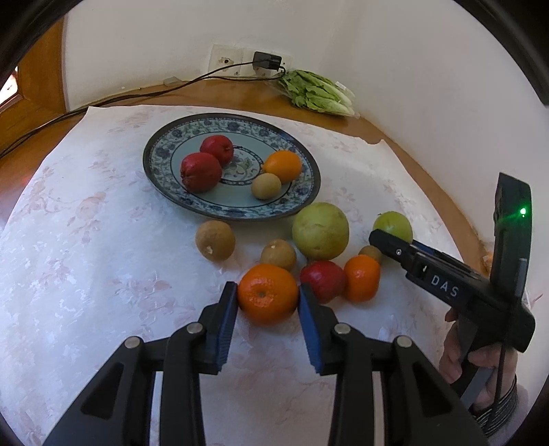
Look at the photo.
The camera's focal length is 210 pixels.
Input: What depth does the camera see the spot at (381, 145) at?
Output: It's about 0.384 metres away.
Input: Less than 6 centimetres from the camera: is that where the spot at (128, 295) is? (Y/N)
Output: N.
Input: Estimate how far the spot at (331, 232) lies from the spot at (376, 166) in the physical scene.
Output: Roughly 0.257 metres in a straight line.
